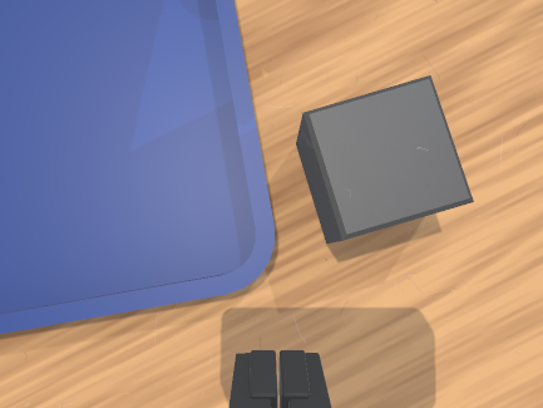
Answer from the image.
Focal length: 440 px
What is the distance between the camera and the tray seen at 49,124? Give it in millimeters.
174 millimeters

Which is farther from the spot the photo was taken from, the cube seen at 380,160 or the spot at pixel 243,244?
the spot at pixel 243,244

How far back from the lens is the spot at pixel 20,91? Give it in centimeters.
17.5 centimeters

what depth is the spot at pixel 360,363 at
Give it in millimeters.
166 millimeters

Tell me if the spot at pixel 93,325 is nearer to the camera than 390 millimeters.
yep

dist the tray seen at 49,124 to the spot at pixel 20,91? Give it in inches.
0.7 inches

